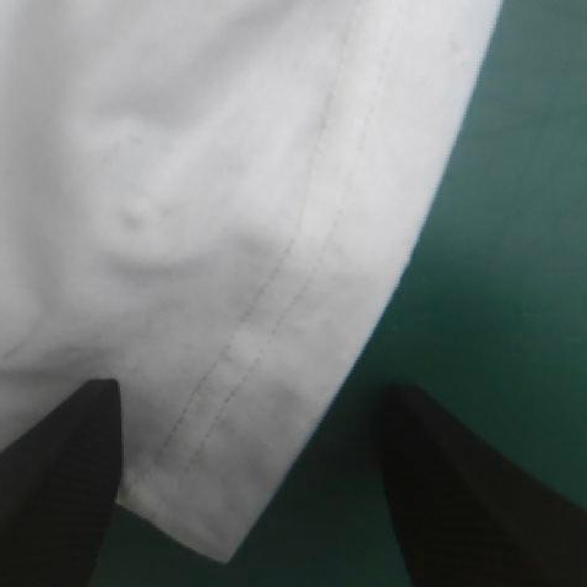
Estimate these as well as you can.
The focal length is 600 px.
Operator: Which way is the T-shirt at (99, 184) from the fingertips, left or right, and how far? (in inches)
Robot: left: 1.0 in
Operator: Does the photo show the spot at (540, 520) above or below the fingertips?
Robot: below
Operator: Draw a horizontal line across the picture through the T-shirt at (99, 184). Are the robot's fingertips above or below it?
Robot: below
